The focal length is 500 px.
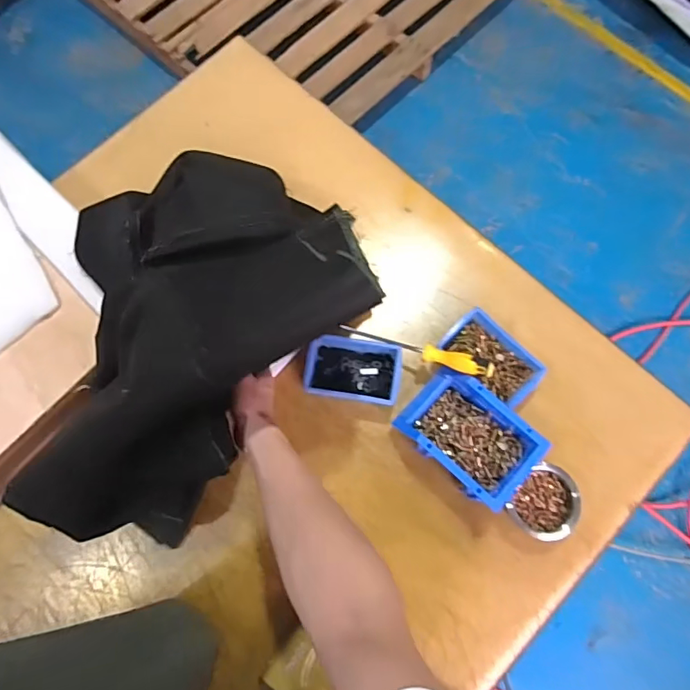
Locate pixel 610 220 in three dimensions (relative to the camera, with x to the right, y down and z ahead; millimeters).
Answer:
(840, -395, 1591)

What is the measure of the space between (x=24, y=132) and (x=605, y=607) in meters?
2.30

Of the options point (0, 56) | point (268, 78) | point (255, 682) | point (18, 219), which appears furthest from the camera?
point (0, 56)

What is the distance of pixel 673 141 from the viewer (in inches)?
67.29

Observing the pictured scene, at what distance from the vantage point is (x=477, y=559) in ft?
2.41

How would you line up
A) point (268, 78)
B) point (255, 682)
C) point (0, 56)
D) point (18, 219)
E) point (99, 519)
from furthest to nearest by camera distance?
point (0, 56)
point (268, 78)
point (18, 219)
point (255, 682)
point (99, 519)

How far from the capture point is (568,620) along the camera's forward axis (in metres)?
1.33

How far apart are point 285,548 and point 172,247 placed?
0.39 m

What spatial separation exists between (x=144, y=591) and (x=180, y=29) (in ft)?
5.71

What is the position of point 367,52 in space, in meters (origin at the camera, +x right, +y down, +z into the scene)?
(0.073, -0.967, 1.663)

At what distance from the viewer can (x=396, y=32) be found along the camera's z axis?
1681 mm

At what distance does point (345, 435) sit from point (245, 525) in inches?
7.76

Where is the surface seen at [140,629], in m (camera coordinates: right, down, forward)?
(-0.233, 0.325, 0.573)

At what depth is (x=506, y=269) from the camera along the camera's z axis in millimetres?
843

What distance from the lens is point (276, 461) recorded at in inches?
21.56

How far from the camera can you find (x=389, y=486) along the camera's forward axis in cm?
77.1

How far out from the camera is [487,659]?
27.59 inches

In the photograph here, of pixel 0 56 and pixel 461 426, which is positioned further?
pixel 0 56

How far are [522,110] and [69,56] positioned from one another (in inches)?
63.61

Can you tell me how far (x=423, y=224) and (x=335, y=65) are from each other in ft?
3.40

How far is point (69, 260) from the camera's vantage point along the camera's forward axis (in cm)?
74.1

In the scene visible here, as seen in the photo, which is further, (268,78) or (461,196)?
(461,196)

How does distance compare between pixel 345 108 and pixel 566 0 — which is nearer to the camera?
pixel 345 108
